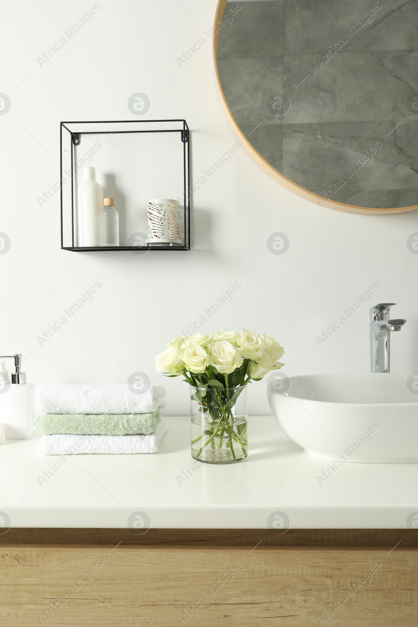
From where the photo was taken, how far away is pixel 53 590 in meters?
0.65

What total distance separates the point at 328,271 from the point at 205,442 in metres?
0.58

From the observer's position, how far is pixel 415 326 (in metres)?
1.14

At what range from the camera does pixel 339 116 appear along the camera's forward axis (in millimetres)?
1124

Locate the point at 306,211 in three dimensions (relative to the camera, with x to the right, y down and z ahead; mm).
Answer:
(260, -274, 1151)

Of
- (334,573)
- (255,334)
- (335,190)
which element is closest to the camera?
(334,573)

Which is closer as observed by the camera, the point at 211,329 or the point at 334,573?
the point at 334,573

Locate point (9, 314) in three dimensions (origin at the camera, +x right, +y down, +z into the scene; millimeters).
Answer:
(-551, 4, 1187)

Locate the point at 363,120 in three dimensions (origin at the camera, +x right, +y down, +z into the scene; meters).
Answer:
(0.40, -0.50, 1.12)

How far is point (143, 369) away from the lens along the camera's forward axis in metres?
1.18

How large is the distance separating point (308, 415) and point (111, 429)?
39 cm

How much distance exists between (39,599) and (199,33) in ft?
4.23

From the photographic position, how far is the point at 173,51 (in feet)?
3.75

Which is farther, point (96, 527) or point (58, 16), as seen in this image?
point (58, 16)

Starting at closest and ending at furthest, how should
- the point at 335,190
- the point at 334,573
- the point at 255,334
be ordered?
the point at 334,573 → the point at 255,334 → the point at 335,190

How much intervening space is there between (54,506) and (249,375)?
401 mm

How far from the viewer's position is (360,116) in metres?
1.12

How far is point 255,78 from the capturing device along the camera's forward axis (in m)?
1.12

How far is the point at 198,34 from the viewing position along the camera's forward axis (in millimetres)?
1139

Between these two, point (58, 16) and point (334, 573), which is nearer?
point (334, 573)

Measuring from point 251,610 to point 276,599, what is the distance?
0.04 meters

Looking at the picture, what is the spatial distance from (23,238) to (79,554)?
0.84 meters

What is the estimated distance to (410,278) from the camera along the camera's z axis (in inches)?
45.1
